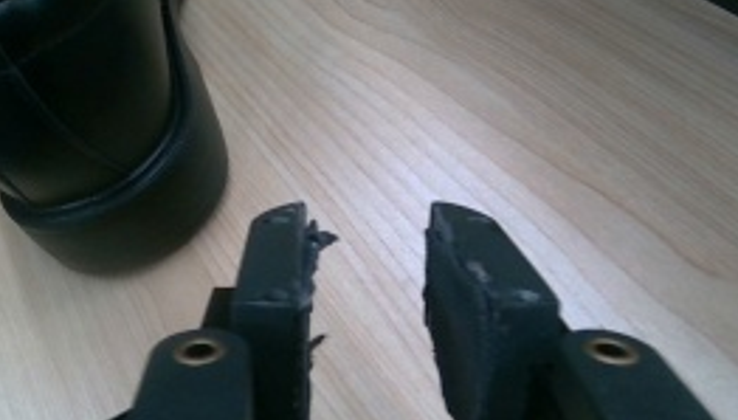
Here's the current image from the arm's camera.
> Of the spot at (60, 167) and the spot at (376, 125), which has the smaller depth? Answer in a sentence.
Of the spot at (60, 167) and the spot at (376, 125), the shallower in depth is the spot at (60, 167).
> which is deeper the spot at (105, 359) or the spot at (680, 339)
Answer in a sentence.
Of the spot at (105, 359) and the spot at (680, 339), the more remote from the camera is the spot at (105, 359).
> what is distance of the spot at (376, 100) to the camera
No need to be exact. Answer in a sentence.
Seen from the camera, the spot at (376, 100) lies at a depth of 23 cm.
